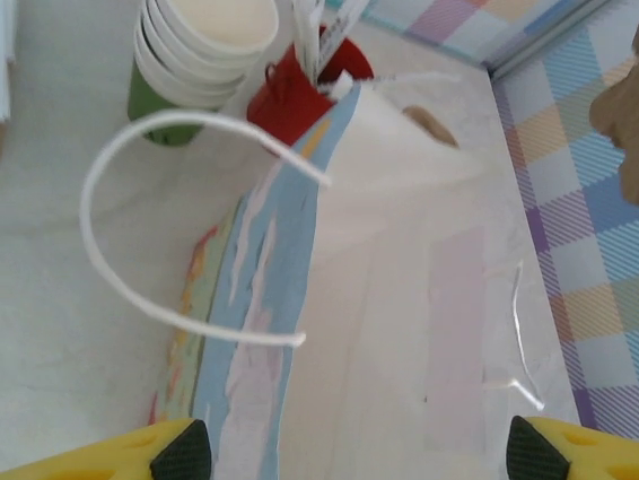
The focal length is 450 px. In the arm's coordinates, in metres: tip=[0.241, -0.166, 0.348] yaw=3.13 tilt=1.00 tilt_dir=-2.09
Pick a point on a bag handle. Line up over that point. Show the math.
Bag handle: pixel (274, 341)
Going straight down, the gripper lands at: (102, 445)
Offset right in the image ≈ 0.015 m
Offset up in the image ≈ 0.036 m
Image right, in the arm's axes = (cos(yaw), sin(yaw)) = (cos(3.13), sin(3.13)) = (-1.000, 0.012)
Image up, in the arm's axes = (-sin(yaw), cos(yaw)) = (-0.012, -1.000)
Move = offset right · image right + offset up · image up = 0.015 · (-1.000, 0.012) + 0.036 · (-0.012, -1.000) = (-0.015, -0.036) m
New position = tip + move = (0.241, -0.166) + (-0.015, -0.036) = (0.226, -0.202) m
Distance to move = √((-0.015)² + (-0.036)²) = 0.039 m
Already lined up (within 0.02 m)? 0.039 ≥ 0.02, so no
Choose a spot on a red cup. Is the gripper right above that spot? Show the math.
Red cup: pixel (287, 106)
Going straight down, the gripper lands at: (102, 445)
Offset right in the image ≈ 0.097 m
Offset up in the image ≈ 0.316 m
Image right, in the arm's axes = (cos(yaw), sin(yaw)) = (cos(3.13), sin(3.13)) = (-1.000, 0.012)
Image up, in the arm's axes = (-sin(yaw), cos(yaw)) = (-0.012, -1.000)
Move = offset right · image right + offset up · image up = 0.097 · (-1.000, 0.012) + 0.316 · (-0.012, -1.000) = (-0.101, -0.315) m
New position = tip + move = (0.241, -0.166) + (-0.101, -0.315) = (0.140, -0.481) m
Distance to move = √((-0.101)² + (-0.315)²) = 0.331 m
Lined up (within 0.02 m)? 0.331 ≥ 0.02, so no
